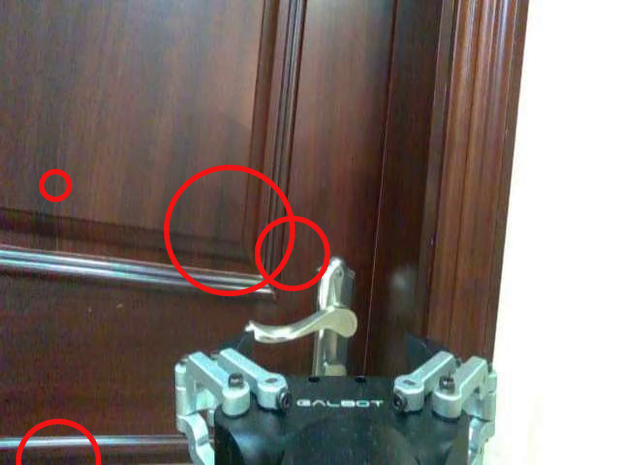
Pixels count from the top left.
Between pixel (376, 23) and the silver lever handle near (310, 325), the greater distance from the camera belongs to pixel (376, 23).
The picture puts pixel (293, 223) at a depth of 36.1 centimetres.
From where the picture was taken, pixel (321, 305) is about 36.1 centimetres away.
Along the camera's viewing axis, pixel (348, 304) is 36.5 centimetres out.
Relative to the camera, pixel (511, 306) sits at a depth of 32.2 centimetres.
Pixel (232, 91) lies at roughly 34.1 centimetres from the camera.
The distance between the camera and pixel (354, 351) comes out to 37.2 centimetres.
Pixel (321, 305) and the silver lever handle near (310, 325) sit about 4.3 centimetres from each other.
